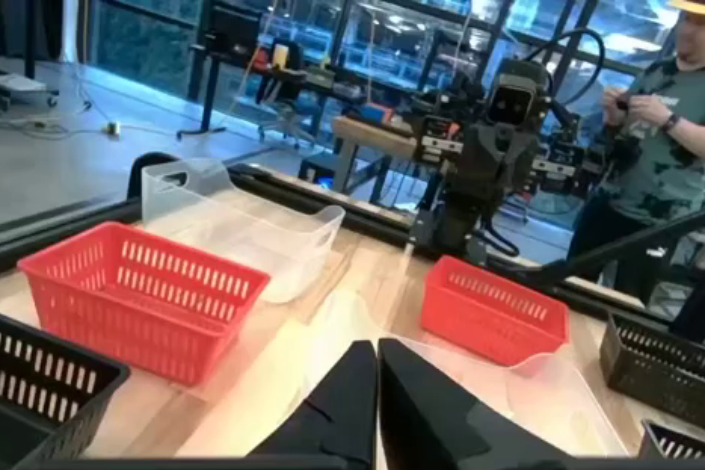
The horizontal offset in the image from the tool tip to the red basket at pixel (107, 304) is 16.1 cm to the left.
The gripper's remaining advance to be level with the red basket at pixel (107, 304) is 20.7 cm.
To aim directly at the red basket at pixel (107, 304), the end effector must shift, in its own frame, down.
